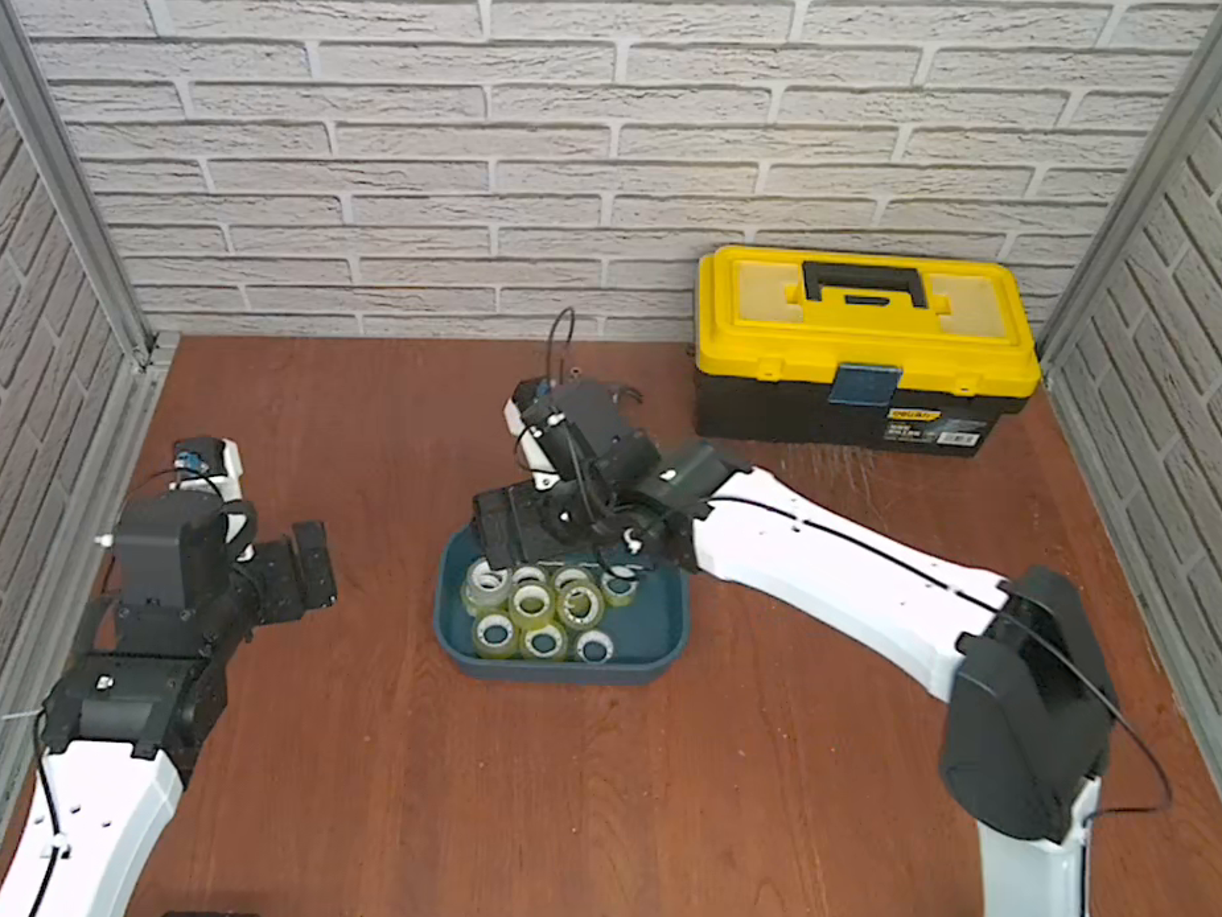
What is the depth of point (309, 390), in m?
1.187
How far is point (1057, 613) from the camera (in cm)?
50.7
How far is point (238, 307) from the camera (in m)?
1.228
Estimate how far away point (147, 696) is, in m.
0.529
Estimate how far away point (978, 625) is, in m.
0.506
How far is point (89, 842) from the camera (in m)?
0.475
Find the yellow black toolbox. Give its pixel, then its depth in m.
(920, 353), 1.004 m
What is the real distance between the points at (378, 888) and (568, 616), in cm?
30.0
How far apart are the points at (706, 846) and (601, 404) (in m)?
0.437
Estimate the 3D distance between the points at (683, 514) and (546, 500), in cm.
19.0
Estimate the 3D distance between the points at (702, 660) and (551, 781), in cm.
19.6
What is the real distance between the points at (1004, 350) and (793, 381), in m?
0.221
